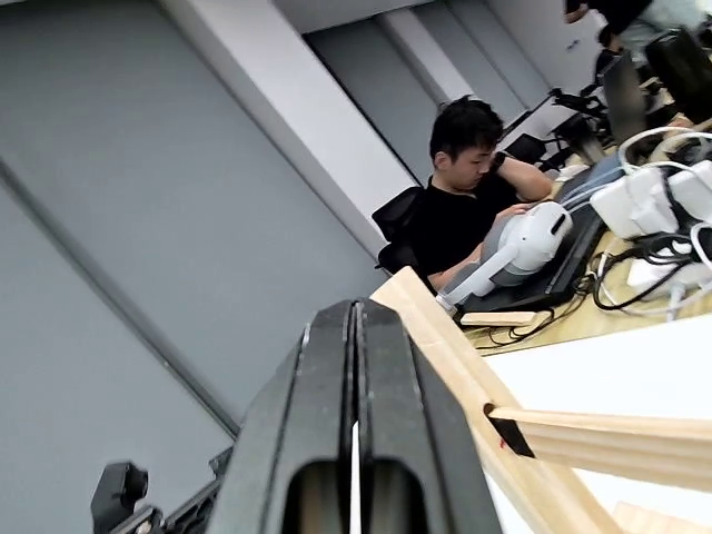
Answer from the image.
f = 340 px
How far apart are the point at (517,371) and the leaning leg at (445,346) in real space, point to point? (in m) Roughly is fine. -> 0.31
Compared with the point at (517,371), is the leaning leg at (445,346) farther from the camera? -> No.
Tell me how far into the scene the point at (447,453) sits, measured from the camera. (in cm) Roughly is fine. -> 6
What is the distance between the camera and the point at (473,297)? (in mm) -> 719
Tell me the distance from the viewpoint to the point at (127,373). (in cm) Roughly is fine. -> 131
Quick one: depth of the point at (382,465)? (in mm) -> 56
